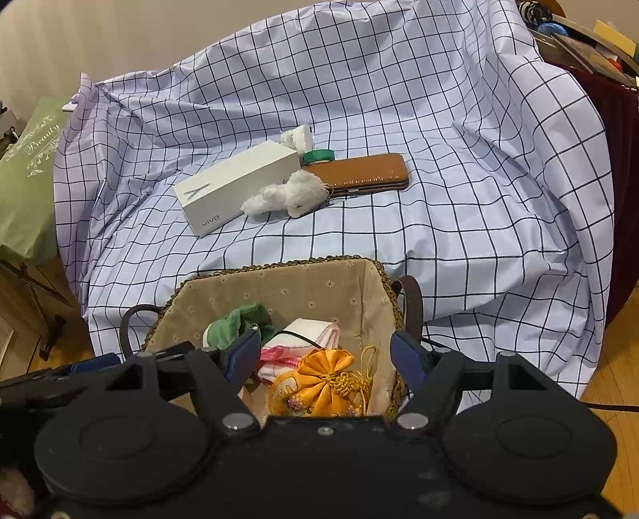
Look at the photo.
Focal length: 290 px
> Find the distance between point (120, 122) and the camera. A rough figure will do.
0.52 m
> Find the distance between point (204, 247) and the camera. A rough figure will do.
0.38 m
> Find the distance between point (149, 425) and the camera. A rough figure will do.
0.05 m
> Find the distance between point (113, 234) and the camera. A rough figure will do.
0.45 m
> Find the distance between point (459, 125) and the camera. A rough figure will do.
0.46 m
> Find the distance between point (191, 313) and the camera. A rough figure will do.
0.32 m
